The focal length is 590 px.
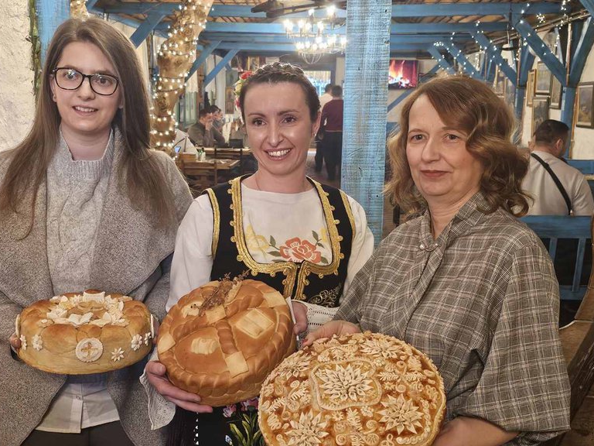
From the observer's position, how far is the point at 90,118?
1.66 meters

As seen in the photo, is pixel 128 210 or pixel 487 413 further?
pixel 128 210

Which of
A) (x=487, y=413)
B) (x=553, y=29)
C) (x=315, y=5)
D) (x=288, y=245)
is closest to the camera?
(x=487, y=413)

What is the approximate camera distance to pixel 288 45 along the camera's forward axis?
15905 mm

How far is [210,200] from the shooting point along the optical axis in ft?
5.45

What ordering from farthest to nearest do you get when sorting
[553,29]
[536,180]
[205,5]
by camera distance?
1. [553,29]
2. [205,5]
3. [536,180]

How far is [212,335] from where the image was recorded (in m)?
1.28

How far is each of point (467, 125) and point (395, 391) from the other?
58 centimetres

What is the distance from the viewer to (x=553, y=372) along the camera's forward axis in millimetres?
1183

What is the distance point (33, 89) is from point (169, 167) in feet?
3.18

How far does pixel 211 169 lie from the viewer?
704 cm

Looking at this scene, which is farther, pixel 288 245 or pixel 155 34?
pixel 155 34

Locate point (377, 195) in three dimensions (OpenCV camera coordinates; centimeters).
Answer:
(33, -11, 247)

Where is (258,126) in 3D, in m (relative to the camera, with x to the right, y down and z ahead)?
(-0.10, -0.26, 1.60)

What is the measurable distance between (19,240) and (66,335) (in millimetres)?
436

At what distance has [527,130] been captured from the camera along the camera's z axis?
12.4m

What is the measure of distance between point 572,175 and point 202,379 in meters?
3.79

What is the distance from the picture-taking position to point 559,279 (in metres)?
3.82

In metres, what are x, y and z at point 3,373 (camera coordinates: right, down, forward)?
(-0.86, 0.44, 1.69)

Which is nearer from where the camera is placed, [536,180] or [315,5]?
[536,180]

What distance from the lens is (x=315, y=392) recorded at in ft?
3.75

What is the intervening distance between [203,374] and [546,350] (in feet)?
2.26

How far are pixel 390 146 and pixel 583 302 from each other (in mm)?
1133
